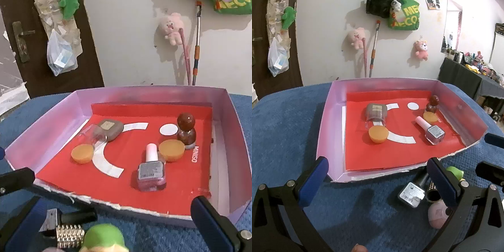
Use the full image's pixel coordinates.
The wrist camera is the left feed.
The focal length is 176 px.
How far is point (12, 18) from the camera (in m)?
0.627
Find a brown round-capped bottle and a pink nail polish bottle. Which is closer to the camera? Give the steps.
Brown round-capped bottle: at (186, 132), depth ≈ 23.8 cm
Pink nail polish bottle: at (151, 172), depth ≈ 20.7 cm
Comparison: 20.7 < 23.8
Answer: pink nail polish bottle
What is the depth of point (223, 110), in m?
0.261
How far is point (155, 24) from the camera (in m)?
1.045
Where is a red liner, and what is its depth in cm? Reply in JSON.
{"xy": [175, 186], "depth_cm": 20.5}
